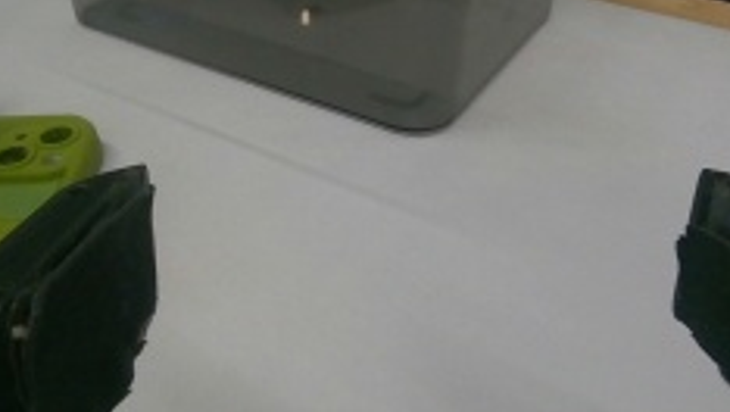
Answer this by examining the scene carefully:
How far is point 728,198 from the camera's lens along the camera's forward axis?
88mm

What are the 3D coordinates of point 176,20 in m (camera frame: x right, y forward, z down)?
(-0.090, 0.316, -0.088)

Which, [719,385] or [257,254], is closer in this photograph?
[719,385]

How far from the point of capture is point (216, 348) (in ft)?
0.651

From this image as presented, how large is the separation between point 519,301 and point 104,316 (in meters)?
0.160

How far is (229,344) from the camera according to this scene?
199 millimetres

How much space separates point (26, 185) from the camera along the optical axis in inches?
9.26

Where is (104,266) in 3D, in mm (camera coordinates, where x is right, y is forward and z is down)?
(-29, 76, 7)

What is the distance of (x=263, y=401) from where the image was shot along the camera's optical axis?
0.607 ft

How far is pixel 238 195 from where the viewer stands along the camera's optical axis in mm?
251

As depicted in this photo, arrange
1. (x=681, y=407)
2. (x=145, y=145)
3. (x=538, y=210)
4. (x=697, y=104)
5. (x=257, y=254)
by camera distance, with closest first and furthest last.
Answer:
1. (x=681, y=407)
2. (x=257, y=254)
3. (x=538, y=210)
4. (x=145, y=145)
5. (x=697, y=104)

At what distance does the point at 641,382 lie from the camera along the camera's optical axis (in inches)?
7.64

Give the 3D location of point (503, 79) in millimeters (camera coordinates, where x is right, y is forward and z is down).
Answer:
(66, 324, -61)

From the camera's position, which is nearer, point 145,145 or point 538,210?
point 538,210

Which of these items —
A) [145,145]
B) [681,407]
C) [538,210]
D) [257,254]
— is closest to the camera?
[681,407]

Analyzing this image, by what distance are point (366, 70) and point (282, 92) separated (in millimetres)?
52

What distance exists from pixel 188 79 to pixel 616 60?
8.35 inches

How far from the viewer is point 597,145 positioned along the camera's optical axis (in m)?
0.282

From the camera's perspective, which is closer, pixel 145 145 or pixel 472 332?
pixel 472 332

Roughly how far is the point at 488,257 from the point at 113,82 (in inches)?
7.66

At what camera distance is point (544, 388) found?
0.627ft

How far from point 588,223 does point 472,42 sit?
0.282 ft

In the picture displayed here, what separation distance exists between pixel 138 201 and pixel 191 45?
25.4 cm
